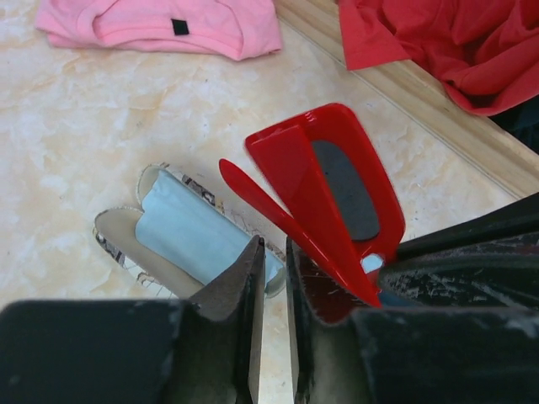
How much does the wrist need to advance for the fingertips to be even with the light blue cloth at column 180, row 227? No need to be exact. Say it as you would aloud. ten centimetres
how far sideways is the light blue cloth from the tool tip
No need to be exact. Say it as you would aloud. nine centimetres left
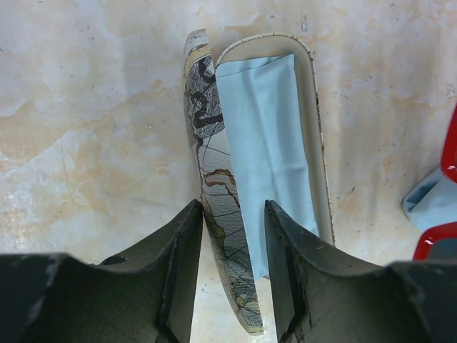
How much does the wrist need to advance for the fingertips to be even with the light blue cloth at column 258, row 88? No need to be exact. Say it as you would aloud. seven centimetres
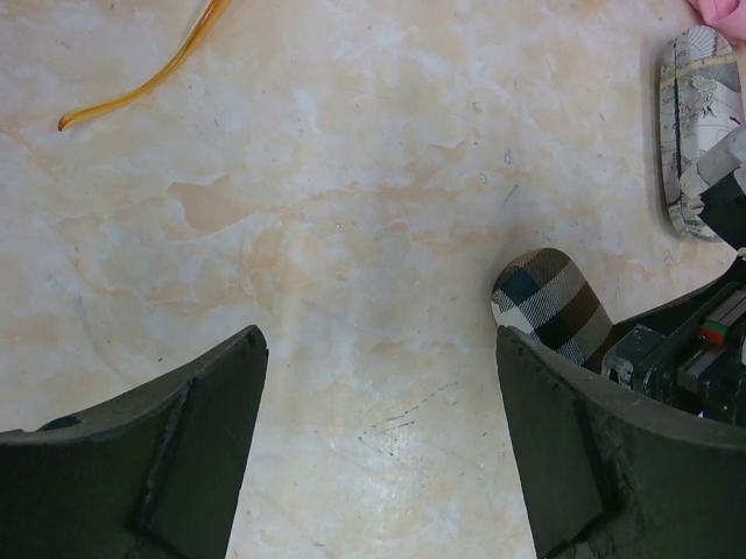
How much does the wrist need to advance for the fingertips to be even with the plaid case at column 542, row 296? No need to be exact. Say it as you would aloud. eight centimetres
